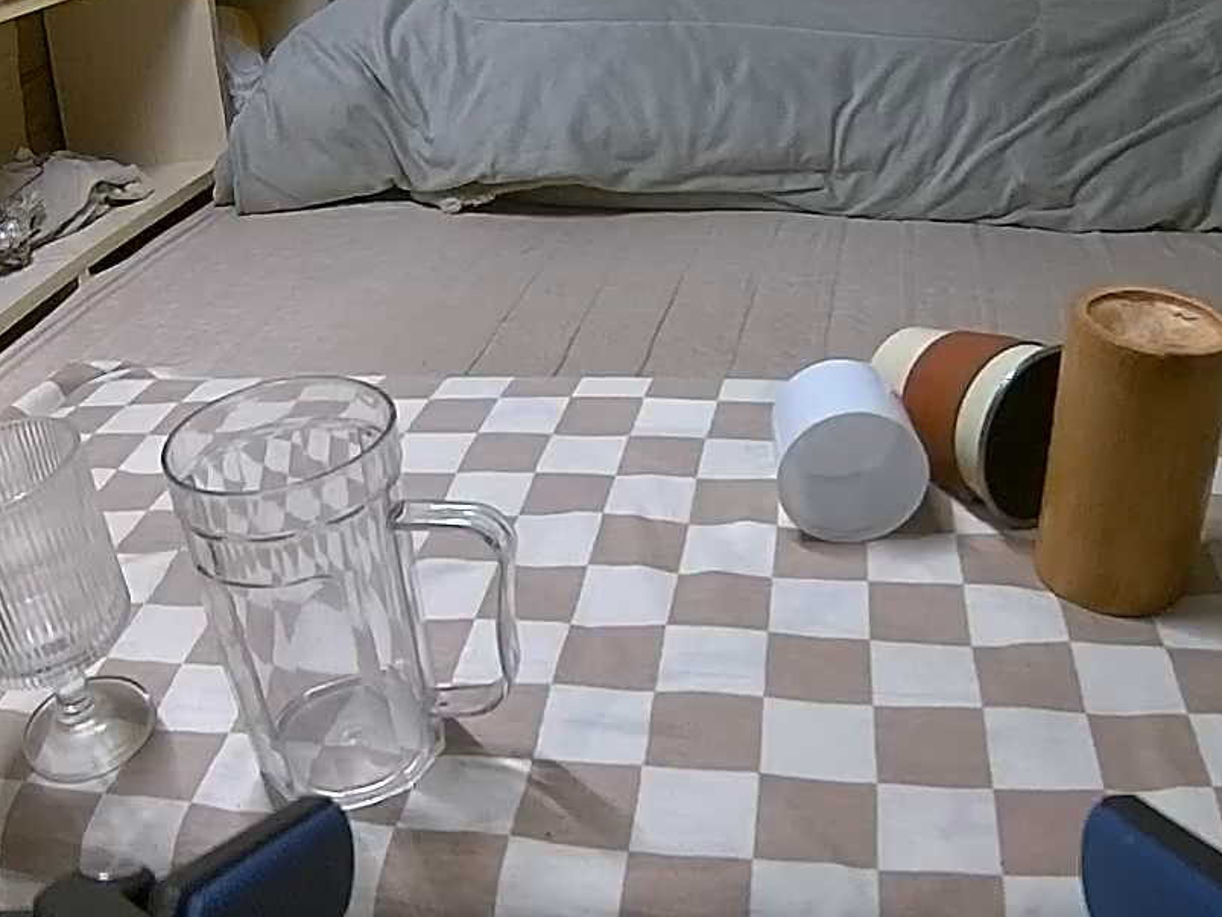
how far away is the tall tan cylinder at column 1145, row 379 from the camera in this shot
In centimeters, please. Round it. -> I'd estimate 39 centimeters.
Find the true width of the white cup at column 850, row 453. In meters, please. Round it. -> Best guess: 0.06 meters.
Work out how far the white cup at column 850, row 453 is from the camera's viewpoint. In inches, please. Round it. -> The camera is 19 inches from the white cup at column 850, row 453.
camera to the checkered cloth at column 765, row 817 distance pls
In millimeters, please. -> Its depth is about 362 millimeters.
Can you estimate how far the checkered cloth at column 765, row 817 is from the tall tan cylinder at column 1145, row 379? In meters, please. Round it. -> It comes to 0.21 meters.
